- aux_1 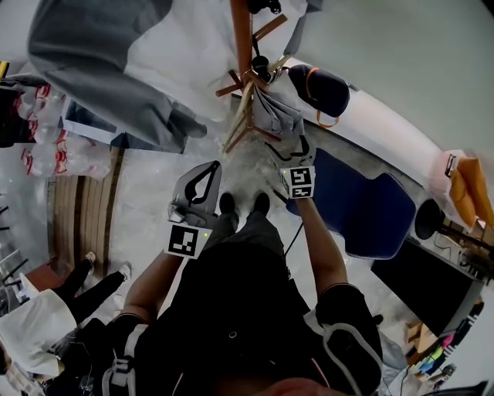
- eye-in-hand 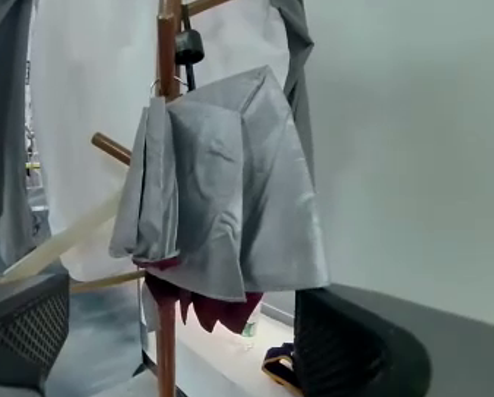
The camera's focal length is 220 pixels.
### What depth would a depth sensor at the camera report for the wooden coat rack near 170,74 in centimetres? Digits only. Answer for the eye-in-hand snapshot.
20.7

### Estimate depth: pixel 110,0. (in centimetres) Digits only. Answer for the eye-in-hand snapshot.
20.4

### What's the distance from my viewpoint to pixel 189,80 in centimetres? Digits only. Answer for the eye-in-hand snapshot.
21.7

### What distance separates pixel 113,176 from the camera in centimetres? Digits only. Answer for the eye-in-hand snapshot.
24.3

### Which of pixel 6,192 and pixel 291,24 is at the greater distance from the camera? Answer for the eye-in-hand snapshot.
pixel 291,24

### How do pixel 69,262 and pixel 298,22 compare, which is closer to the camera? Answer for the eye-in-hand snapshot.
pixel 69,262

